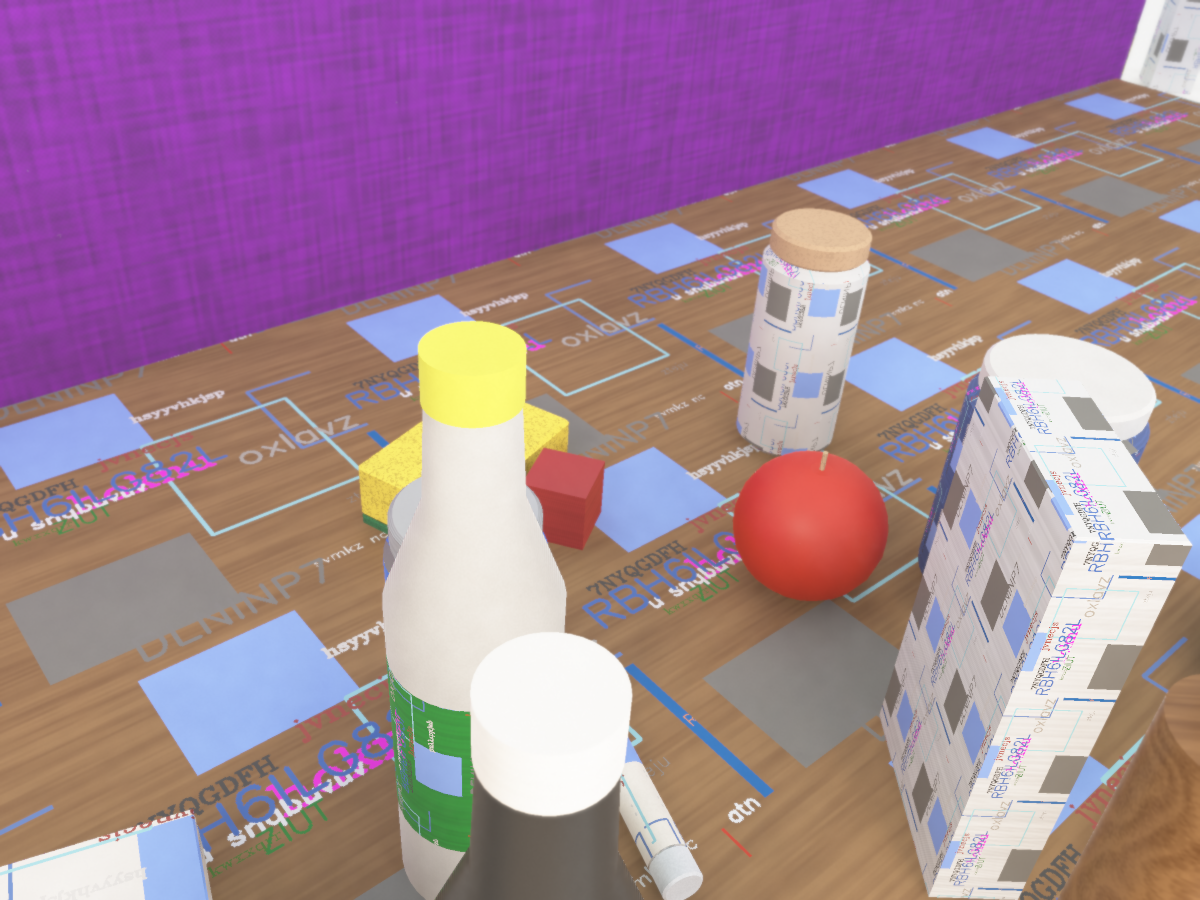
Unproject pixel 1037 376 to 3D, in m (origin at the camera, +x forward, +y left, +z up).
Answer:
(0.504, -0.204, 0.034)

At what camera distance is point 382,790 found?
45.4 cm

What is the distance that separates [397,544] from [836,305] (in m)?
0.306

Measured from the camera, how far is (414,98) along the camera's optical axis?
0.745 meters

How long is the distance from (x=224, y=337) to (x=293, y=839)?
40.6 cm

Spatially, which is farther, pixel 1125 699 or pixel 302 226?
pixel 302 226

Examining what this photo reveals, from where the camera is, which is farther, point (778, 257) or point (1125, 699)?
point (778, 257)

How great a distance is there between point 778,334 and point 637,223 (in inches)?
14.01

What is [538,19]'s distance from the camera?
2.557 feet

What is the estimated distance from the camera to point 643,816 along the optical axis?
432mm

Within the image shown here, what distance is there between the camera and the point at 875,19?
1.027 m

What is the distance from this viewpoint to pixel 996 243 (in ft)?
3.121

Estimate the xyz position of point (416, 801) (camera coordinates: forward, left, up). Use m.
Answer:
(0.382, 0.065, -0.124)

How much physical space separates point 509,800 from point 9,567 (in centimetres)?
45.0

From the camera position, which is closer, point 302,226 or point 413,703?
point 413,703

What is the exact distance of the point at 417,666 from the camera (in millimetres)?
339

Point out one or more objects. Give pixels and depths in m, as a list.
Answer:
- box (1022, 631): 0.353 m
- jar (803, 330): 0.609 m

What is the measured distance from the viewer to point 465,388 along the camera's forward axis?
0.292 metres
